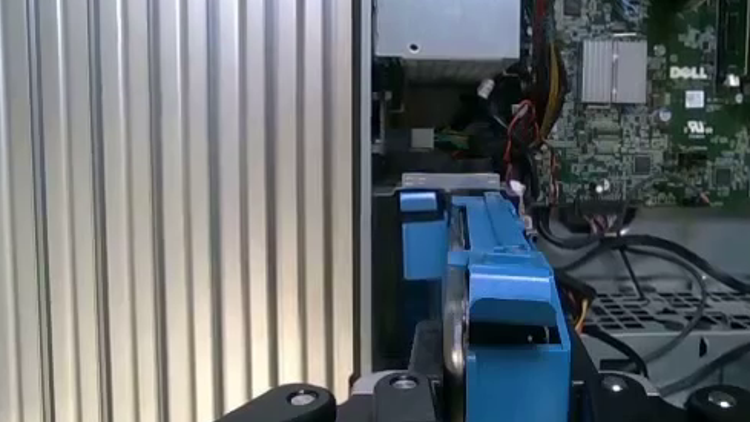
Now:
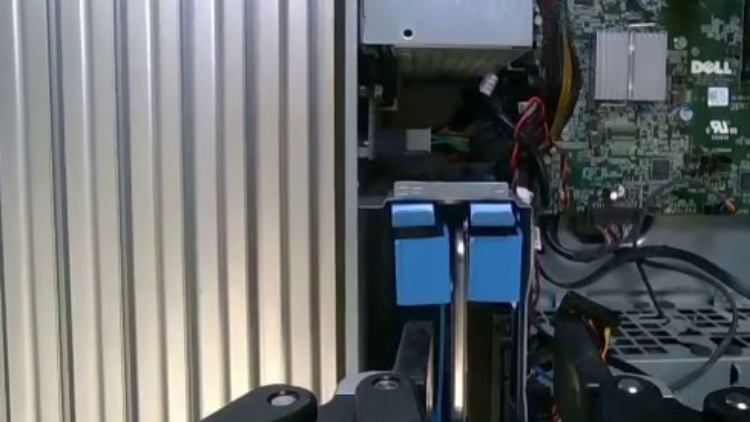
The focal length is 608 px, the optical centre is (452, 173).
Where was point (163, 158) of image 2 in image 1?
[191, 155]
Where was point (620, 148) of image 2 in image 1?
[605, 146]
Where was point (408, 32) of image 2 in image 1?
[414, 47]
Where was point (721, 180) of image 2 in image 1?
[698, 175]
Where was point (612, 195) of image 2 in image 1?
[598, 189]
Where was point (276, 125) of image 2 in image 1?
[294, 125]
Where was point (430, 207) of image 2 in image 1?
[432, 195]
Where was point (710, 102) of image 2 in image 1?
[688, 104]
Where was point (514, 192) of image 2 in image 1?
[507, 184]
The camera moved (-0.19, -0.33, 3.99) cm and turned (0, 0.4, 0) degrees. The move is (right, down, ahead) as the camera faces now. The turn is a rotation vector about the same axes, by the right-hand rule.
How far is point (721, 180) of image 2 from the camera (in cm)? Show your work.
Same point in image 1: (698, 175)
Lens distortion: small
With the camera's turn undone = (698, 175) rotated by (0, -0.4, 0) degrees = (693, 175)
Disparity in x = 693 - 721 = -28 px
Pixels from centre = 693 - 452 = 241 px
Depth = (focal length × move right - pixels from centre × move ahead) / disparity = (608 × (-0.19) - 241 × 3.99) / (-28) = (-115.52 - 961.59) / (-28) = -1077.11 / (-28) = 38.5 cm
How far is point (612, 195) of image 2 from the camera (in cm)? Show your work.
Same point in image 1: (598, 189)
Lens distortion: small
With the camera's turn undone = (598, 189) rotated by (0, -0.4, 0) degrees = (594, 189)
Disparity in x = 594 - 612 = -18 px
Pixels from centre = 594 - 452 = 142 px
Depth = (focal length × move right - pixels from centre × move ahead) / disparity = (608 × (-0.19) - 142 × 3.99) / (-18) = (-115.52 - 566.58) / (-18) = -682.1 / (-18) = 37.9 cm
